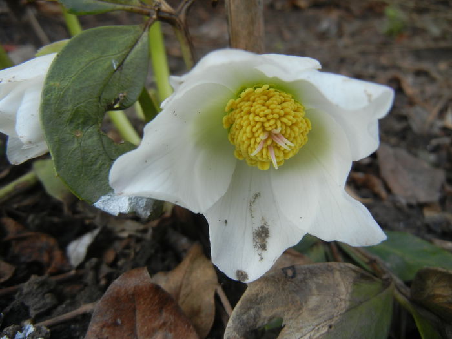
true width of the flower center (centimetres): 2.2
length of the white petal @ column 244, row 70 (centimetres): 3.4
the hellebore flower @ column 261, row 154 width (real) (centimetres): 6.8
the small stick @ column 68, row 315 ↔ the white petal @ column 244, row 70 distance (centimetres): 8.0
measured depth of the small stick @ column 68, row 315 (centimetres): 14.6
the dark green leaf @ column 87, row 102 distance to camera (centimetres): 13.7
